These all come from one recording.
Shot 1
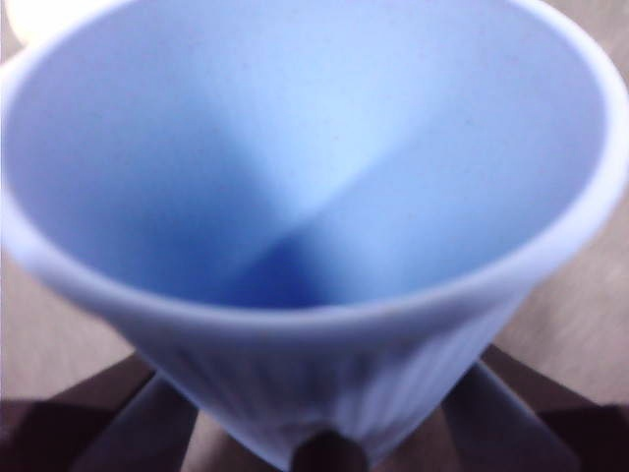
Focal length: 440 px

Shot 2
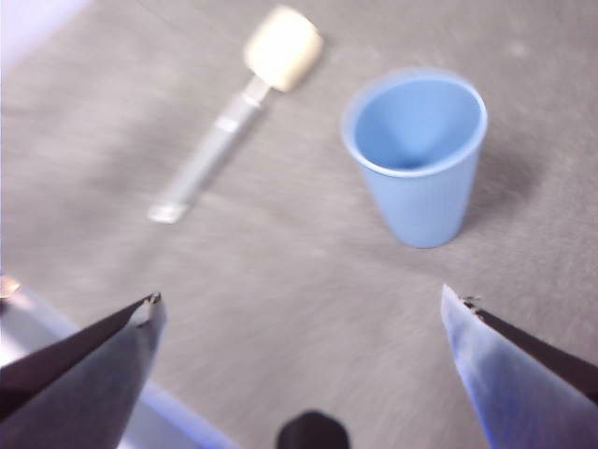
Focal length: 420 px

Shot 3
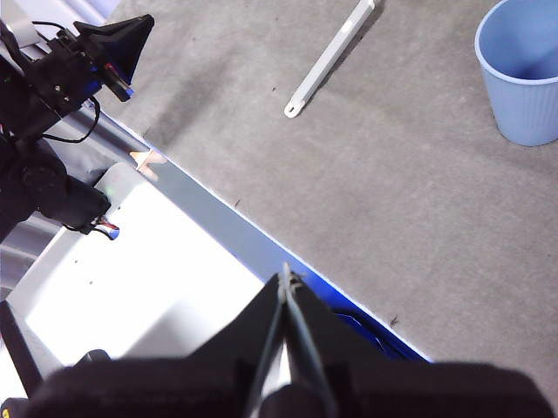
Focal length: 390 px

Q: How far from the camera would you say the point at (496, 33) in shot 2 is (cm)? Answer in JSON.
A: {"answer_cm": 43.9}
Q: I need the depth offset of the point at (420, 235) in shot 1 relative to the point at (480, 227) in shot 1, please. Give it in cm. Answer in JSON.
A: {"answer_cm": 2.0}
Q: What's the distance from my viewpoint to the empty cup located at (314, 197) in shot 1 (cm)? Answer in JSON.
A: {"answer_cm": 12.2}
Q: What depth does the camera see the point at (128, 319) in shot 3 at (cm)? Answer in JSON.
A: {"answer_cm": 49.7}
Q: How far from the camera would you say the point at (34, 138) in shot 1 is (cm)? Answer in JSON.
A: {"answer_cm": 6.7}
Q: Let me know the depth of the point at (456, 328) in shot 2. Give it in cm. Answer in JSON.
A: {"answer_cm": 10.3}
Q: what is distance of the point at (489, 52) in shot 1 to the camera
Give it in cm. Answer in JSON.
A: {"answer_cm": 8.2}
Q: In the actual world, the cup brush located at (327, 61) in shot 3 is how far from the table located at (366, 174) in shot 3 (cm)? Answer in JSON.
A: {"answer_cm": 15.3}
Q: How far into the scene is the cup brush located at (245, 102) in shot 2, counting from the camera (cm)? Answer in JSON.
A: {"answer_cm": 47.3}
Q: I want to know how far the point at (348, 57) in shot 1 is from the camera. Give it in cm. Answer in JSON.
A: {"answer_cm": 9.7}
